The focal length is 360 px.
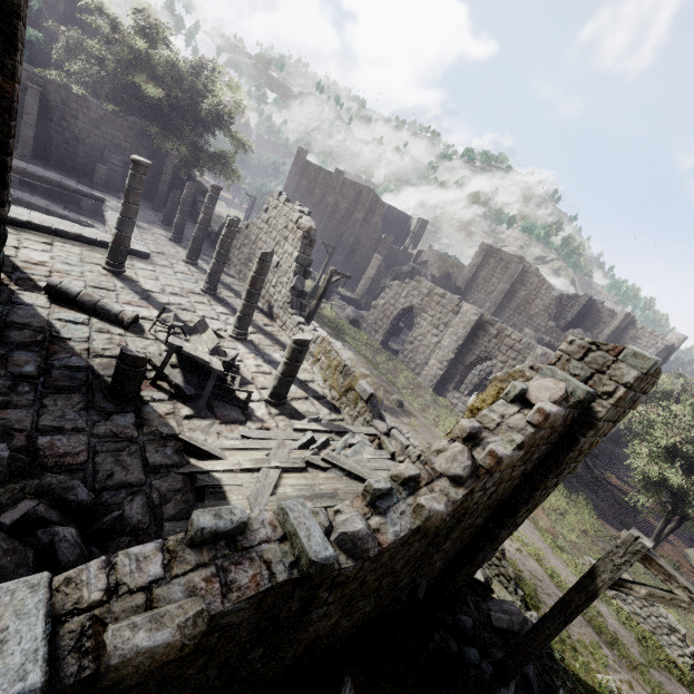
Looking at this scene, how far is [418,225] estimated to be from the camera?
52152 millimetres

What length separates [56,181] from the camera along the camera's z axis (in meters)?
18.4

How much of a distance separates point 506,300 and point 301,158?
29.4 metres

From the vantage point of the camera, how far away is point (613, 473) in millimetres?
29131

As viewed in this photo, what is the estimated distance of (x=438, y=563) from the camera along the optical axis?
6944 mm

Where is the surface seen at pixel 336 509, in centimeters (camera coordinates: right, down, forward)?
(-13, 219, 483)

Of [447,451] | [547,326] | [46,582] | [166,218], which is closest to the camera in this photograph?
[46,582]

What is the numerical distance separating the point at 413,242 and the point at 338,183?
48.2ft

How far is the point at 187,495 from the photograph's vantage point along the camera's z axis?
6404mm

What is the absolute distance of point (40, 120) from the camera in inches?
838

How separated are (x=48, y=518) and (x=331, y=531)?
3691 mm

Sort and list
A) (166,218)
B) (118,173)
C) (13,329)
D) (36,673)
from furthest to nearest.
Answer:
1. (118,173)
2. (166,218)
3. (13,329)
4. (36,673)

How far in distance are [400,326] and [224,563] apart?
93.7 ft

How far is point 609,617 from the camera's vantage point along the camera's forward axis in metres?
11.1

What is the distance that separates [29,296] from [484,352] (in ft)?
66.7

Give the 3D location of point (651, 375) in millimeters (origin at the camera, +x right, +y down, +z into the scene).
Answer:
(5381, 510, 6332)

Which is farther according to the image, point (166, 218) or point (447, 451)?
point (166, 218)

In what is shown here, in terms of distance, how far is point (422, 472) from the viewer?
543 cm

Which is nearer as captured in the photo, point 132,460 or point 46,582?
point 46,582

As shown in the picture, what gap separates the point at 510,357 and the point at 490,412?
51.4 ft

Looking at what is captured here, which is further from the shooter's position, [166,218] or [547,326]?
[547,326]

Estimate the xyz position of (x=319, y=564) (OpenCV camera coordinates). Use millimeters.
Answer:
(-288, 2258, 3724)

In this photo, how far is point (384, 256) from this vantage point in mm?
48986
